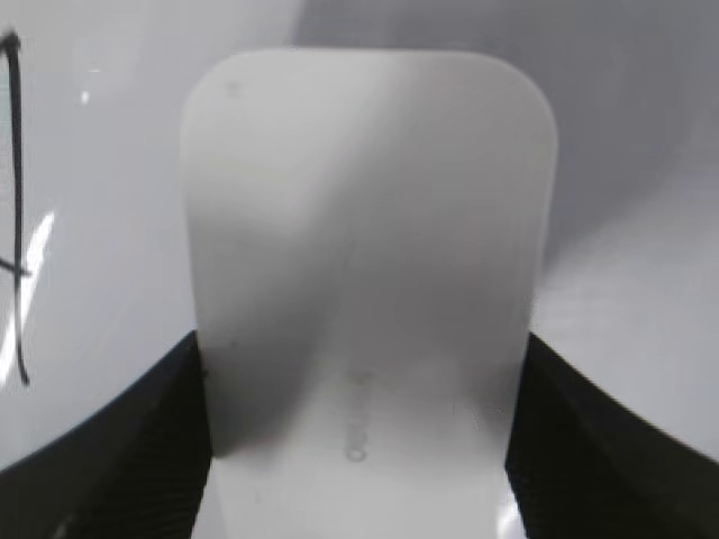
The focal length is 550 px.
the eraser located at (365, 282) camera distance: 0.095 meters.
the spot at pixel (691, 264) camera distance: 0.161 meters.
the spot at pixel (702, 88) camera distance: 0.143 meters.
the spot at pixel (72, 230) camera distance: 0.187 meters.
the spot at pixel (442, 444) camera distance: 0.107 meters.
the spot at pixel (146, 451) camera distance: 0.079 meters.
